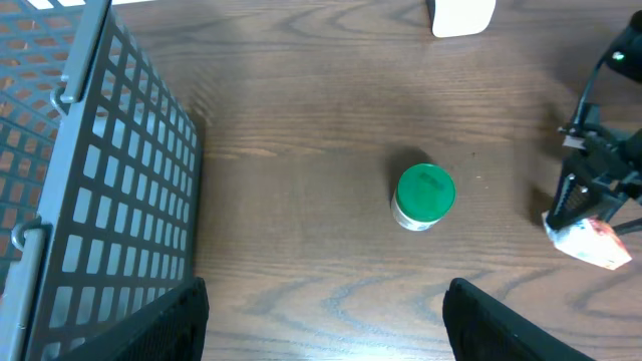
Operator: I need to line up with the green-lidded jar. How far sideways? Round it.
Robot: 5 inches right
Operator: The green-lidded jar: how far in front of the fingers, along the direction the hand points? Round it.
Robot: Around 10 inches
